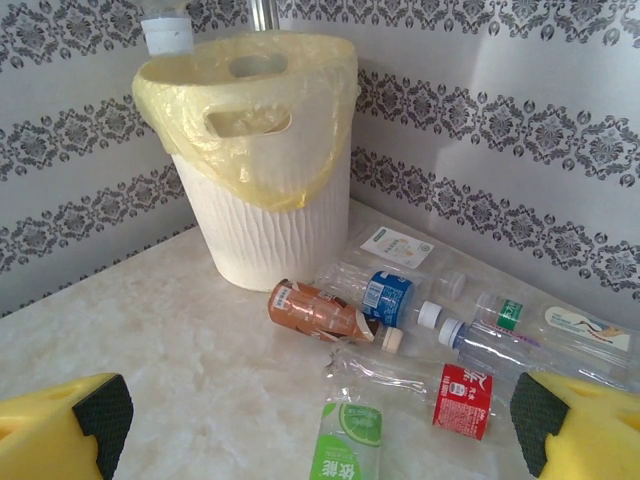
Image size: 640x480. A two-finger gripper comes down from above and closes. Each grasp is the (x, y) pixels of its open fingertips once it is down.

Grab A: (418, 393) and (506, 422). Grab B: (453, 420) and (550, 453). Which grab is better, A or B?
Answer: A

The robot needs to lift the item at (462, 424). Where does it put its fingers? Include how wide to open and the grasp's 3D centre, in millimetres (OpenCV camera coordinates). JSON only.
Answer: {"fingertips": [[426, 393], [498, 417]], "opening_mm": 68, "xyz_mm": [138, 158, 382]}

